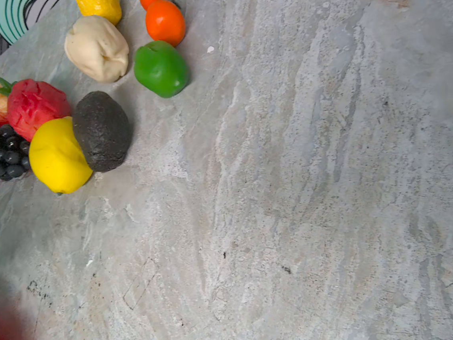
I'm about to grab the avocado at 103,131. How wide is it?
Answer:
5.7 cm.
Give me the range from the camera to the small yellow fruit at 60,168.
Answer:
30.2 cm.
